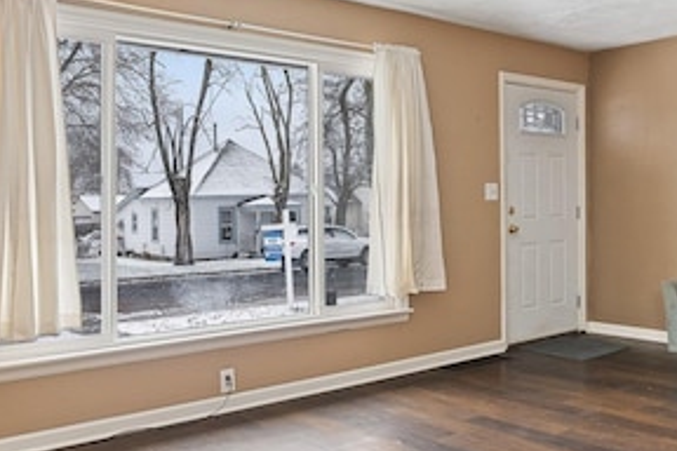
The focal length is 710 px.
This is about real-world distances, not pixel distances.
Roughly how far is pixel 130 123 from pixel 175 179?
39 centimetres

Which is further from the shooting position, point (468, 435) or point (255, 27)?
point (255, 27)

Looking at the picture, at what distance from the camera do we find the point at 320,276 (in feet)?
15.2

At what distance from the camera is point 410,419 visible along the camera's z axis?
3899mm

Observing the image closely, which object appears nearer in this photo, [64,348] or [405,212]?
[64,348]

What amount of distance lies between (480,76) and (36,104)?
3.17 m

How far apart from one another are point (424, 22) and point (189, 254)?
2.33 metres

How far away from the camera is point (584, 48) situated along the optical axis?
598 cm

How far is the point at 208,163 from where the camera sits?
428cm

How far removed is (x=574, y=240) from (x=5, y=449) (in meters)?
4.55

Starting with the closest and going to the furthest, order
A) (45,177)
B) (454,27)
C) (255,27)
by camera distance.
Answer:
(45,177)
(255,27)
(454,27)

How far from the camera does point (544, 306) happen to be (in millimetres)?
5900

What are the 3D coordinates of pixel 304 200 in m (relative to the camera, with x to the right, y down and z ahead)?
(-0.19, -0.16, 4.60)

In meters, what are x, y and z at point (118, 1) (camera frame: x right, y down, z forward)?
(-1.11, -1.16, 3.85)

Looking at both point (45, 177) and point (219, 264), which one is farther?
point (219, 264)

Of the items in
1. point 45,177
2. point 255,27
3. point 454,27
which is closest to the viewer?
point 45,177

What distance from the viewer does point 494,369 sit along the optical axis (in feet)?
16.2

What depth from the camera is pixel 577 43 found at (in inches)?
229

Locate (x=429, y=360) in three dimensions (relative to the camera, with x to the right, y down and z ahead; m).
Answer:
(0.67, 0.96, 5.07)

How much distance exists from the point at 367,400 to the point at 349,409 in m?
0.21

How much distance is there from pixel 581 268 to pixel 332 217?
2.67m

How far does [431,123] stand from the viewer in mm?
5068

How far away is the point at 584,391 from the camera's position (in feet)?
14.0
